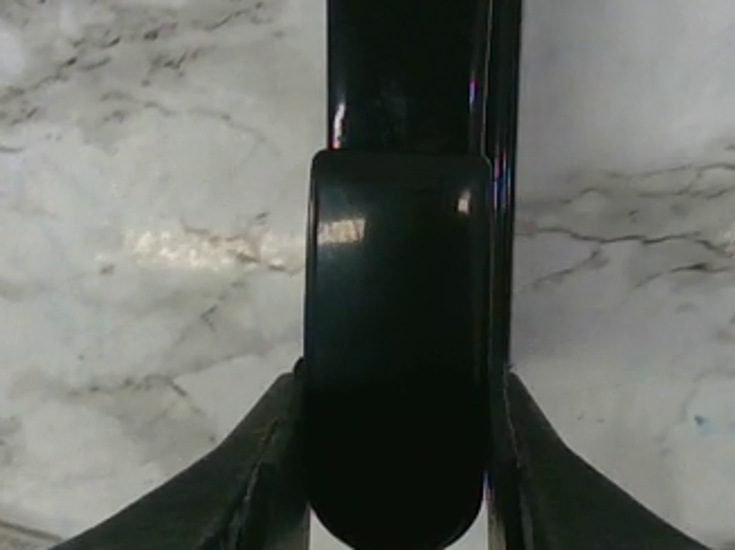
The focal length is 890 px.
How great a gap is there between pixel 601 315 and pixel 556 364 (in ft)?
0.048

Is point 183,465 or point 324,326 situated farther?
point 183,465

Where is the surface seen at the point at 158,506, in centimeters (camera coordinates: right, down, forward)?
(-2.1, 2.4, 9.3)

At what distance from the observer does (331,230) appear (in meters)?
0.131

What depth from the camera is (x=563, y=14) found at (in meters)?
0.160

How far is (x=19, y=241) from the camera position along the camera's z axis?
8.13 inches

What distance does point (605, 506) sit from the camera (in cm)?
8.7

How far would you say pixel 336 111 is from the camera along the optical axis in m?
0.134

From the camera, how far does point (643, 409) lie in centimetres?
18.2

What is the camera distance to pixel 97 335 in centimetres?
21.0

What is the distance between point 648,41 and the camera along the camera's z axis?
158 millimetres

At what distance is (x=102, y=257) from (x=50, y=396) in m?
0.041

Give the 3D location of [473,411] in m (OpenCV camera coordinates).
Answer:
(0.016, 0.020, 0.131)

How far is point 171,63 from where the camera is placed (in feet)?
0.600

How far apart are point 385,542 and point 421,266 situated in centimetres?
4.3

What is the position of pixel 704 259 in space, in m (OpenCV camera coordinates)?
(0.066, -0.003, 0.168)

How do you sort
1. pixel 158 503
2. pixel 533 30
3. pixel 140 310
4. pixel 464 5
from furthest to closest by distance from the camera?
1. pixel 140 310
2. pixel 533 30
3. pixel 464 5
4. pixel 158 503

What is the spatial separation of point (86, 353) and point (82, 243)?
0.027 metres

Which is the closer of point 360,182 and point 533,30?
point 360,182

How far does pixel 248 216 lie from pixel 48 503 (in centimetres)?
10.0

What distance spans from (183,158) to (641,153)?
9.4cm

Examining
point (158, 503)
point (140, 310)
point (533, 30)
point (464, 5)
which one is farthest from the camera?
point (140, 310)
